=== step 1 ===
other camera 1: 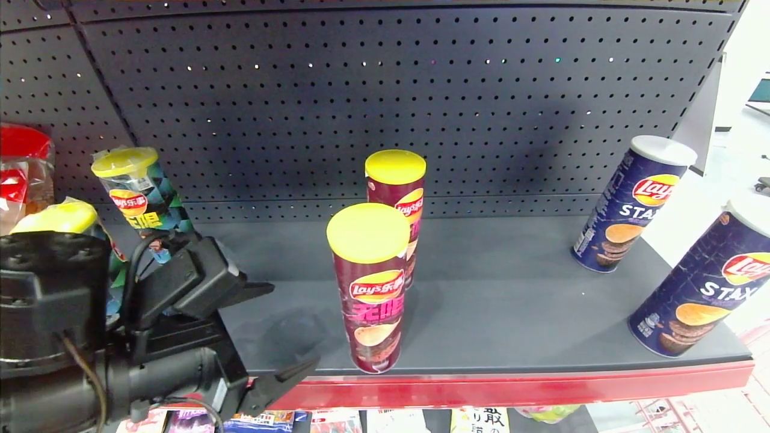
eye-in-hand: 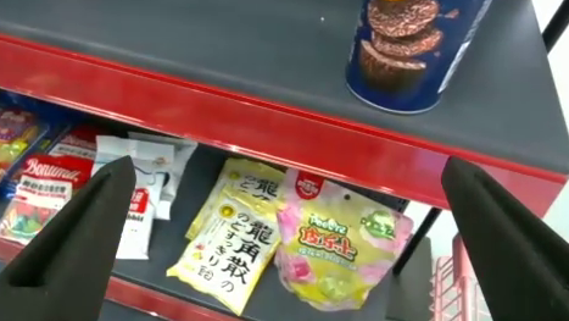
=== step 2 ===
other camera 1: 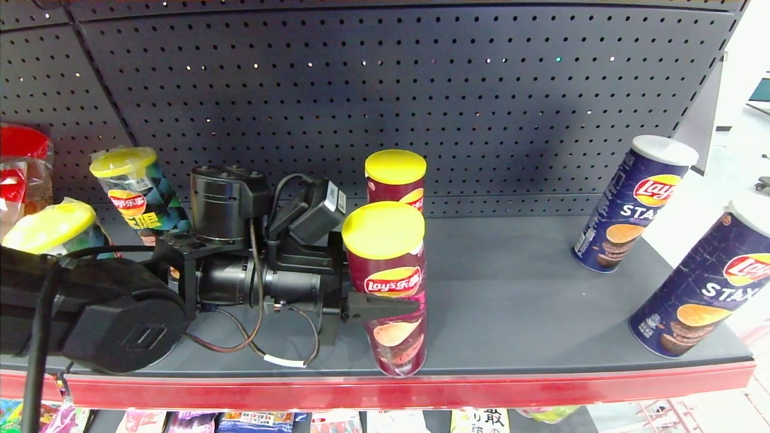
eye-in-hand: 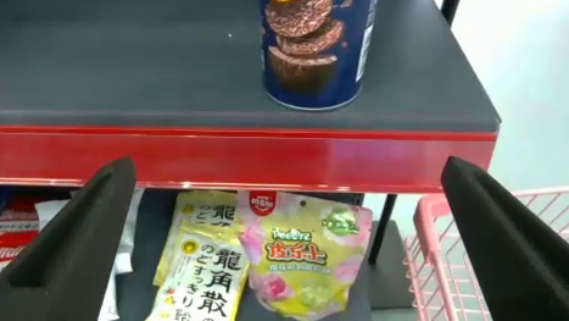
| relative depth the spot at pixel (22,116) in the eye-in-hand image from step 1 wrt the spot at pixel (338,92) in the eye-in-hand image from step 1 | 49.2cm |
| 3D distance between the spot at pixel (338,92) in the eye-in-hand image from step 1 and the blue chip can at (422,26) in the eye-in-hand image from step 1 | 6.8cm |
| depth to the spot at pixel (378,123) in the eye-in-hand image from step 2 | 26.5cm |
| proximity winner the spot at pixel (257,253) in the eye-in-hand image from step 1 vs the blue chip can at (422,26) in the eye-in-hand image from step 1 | the blue chip can at (422,26) in the eye-in-hand image from step 1 |
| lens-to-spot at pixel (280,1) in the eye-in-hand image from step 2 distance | 21.9cm |
